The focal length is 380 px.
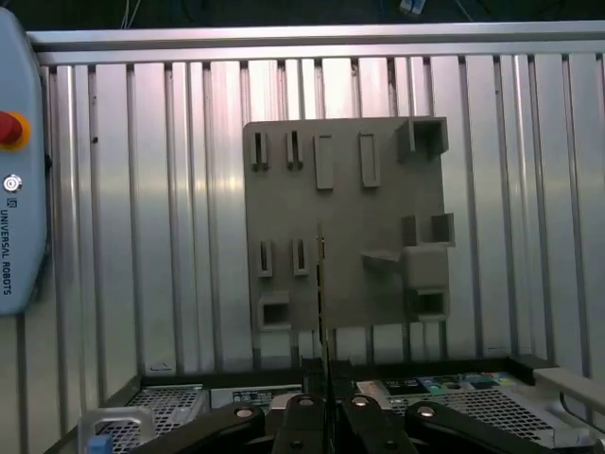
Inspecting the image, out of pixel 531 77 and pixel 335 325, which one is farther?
pixel 531 77

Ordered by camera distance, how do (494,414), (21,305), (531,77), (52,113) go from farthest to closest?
1. (531,77)
2. (52,113)
3. (21,305)
4. (494,414)

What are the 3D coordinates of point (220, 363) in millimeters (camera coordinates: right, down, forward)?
(-83, 136, 387)

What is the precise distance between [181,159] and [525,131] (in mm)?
373

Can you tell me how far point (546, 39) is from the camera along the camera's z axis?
41.9cm

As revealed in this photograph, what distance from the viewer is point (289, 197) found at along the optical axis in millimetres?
387

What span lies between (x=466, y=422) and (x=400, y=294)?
0.966 ft

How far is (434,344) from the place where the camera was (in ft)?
1.298

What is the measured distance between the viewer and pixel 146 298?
1.258 ft

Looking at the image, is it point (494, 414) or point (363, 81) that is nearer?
point (494, 414)

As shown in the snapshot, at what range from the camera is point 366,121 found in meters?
0.394

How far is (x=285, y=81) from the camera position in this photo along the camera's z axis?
401 mm

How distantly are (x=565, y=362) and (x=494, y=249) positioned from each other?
0.476 ft

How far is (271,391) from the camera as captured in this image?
1.172ft

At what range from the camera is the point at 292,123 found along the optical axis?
390 mm

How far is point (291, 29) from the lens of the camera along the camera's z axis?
400 millimetres

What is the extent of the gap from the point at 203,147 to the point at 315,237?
151 millimetres

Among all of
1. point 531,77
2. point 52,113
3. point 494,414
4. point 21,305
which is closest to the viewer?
point 494,414

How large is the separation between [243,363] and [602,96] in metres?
0.490

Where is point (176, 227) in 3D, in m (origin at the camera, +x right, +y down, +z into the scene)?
(-0.130, -0.005, 0.390)

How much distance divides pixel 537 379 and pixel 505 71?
0.321 metres

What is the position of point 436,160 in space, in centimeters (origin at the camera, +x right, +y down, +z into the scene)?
(14.4, -7.7, 39.6)

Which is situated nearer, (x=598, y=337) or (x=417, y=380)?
(x=417, y=380)
